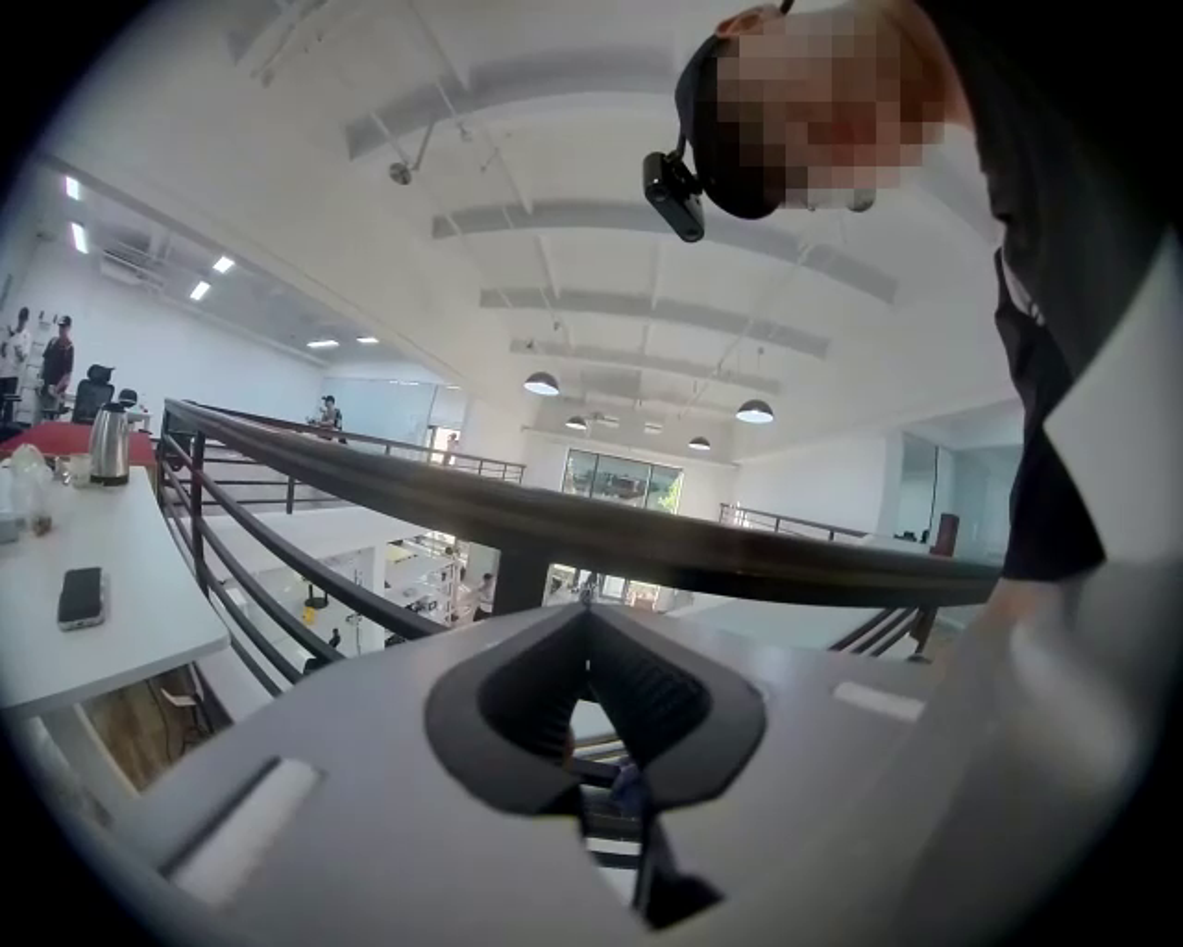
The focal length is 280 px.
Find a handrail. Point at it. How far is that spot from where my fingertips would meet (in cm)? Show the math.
Where the fingertips would meet: at (605, 600), depth: about 11.0 cm
Handrail: at (553, 526), depth: about 26.4 cm
Ahead = object depth - fingertip depth = 26.4 - 11.0 = 15.4 cm
Right of the fingertips: about -3.9 cm
Down from the fingertips: about -0.1 cm
Straight-line distance = sqrt(ahead^2 + right^2 + down^2) = sqrt(15.4^2 + (-3.9)^2 + (-0.1)^2) = 15.9 cm
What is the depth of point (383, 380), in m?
5.009
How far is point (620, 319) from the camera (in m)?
3.736
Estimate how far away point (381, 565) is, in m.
2.946
